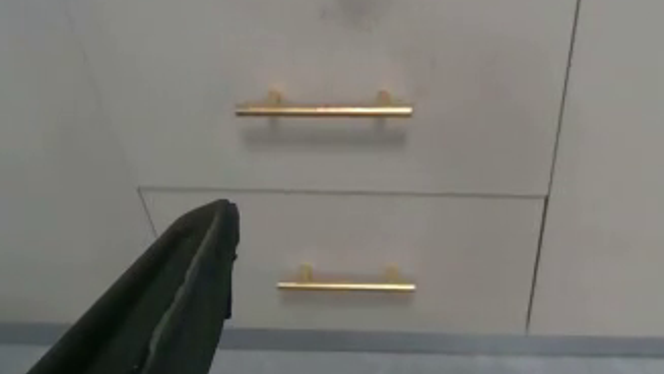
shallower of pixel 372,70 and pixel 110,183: Pixel 372,70
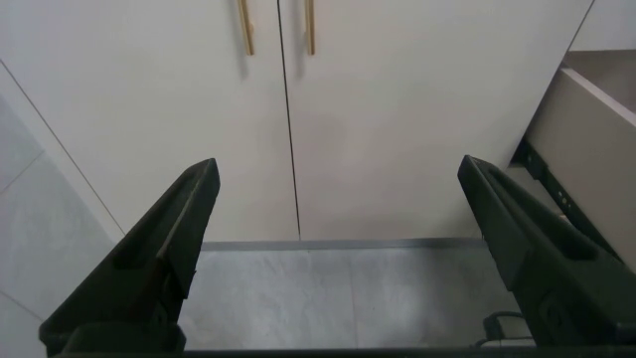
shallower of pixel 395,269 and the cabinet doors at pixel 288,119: The cabinet doors at pixel 288,119
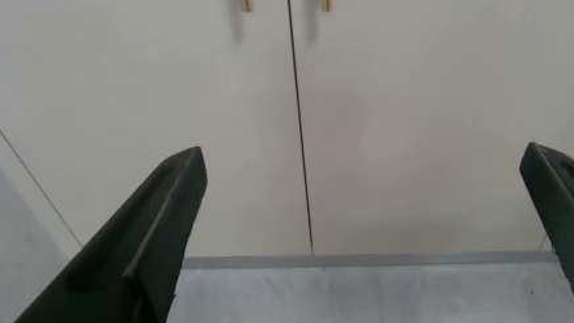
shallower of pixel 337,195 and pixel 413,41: Pixel 413,41
